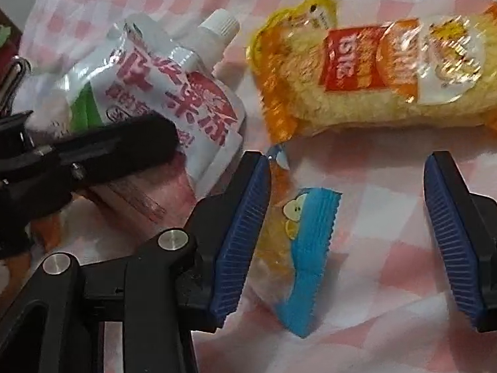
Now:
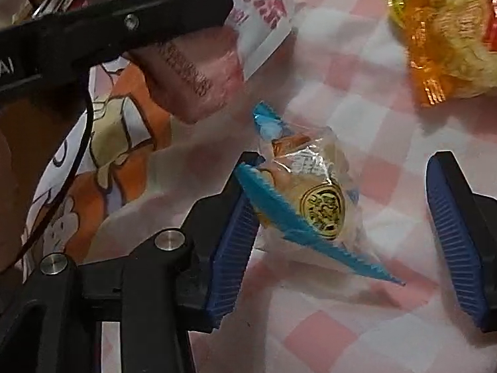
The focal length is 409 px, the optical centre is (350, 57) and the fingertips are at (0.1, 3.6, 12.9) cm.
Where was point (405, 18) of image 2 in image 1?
[260, 66]
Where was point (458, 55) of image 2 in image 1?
[298, 98]
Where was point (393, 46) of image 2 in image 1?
[255, 93]
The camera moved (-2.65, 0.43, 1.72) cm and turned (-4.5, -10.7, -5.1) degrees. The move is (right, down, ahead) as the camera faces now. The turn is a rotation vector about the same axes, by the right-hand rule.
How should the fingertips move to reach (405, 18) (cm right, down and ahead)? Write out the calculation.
Match in image 1: (260, 66)
Lens distortion: small
Without the rotation = (260, 66) rotated by (4.5, 10.7, 5.1) degrees = (339, 29)
Parallax in x = 339 - 405 = -66 px
Pixels from centre = 339 - 350 = -11 px
Depth = (focal length · move right - pixels from centre · move ahead) / parallax = (409 · (-2.65) - (-11) · 1.72) / (-66) = (-1083.85 - (-18.92)) / (-66) = -1064.93 / (-66) = 16.1 cm
Right of the camera = (x - centre x) · depth / focal length = (405 - 350) · 16.1 / 409 = 2.2 cm
Down from the camera = (y - centre y) · depth / focal length = (18 - 57) · 16.1 / 409 = -1.5 cm
Offset = (right, down, depth) - fingertips = (2.2, -1.5, 16.1) - (0.1, 3.6, 12.9) = (2.1, -5.1, 3.2) cm
Would closing now pinch that exact spot? no
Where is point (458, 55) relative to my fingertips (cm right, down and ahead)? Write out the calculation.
Match in image 1: (298, 98)
Lens distortion: small
Without the rotation = (298, 98) rotated by (4.5, 10.7, 5.1) degrees = (373, 64)
Parallax in x = 373 - 458 = -85 px
Pixels from centre = 373 - 350 = 23 px
Depth = (focal length · move right - pixels from centre · move ahead) / parallax = (409 · (-2.65) - 23 · 1.72) / (-85) = (-1083.85 - 39.56) / (-85) = -1123.41 / (-85) = 13.2 cm
Right of the camera = (x - centre x) · depth / focal length = (458 - 350) · 13.2 / 409 = 3.5 cm
Down from the camera = (y - centre y) · depth / focal length = (55 - 57) · 13.2 / 409 = -0.1 cm
Offset = (right, down, depth) - fingertips = (3.5, -0.1, 13.2) - (0.1, 3.6, 12.9) = (3.4, -3.7, 0.3) cm
Would closing now pinch that exact spot? no
